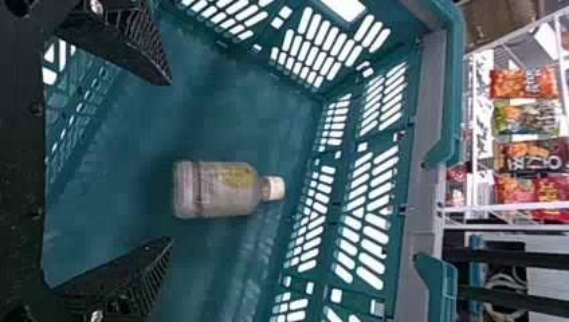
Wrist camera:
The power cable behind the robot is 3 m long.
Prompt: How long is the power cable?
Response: 3 m

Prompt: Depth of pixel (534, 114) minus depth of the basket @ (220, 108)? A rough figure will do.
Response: 732 mm

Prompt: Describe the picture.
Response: A gripper reaches into a teal perforated basket holding a single clear bottle with a pale cap, with colorful snack bags on shelves nearby.

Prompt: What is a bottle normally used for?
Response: Holding liquids

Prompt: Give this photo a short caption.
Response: Gripper over a bottle in a basket

